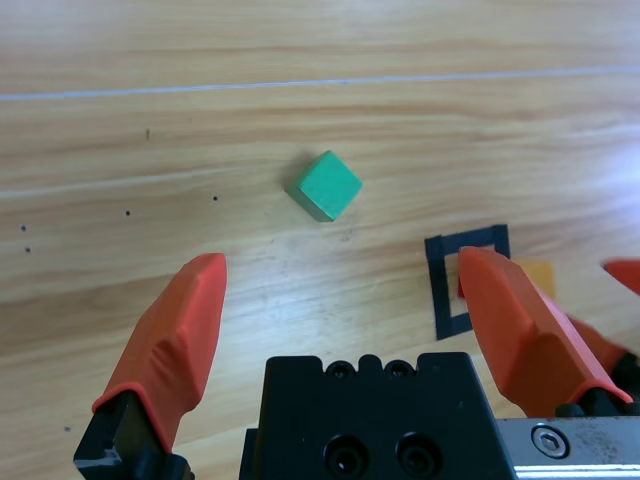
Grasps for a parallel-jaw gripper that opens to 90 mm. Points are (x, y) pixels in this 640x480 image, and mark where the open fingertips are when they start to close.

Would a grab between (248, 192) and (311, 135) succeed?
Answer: No

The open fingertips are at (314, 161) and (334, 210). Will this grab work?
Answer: No

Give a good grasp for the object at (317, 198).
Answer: [[292, 163], [345, 214]]

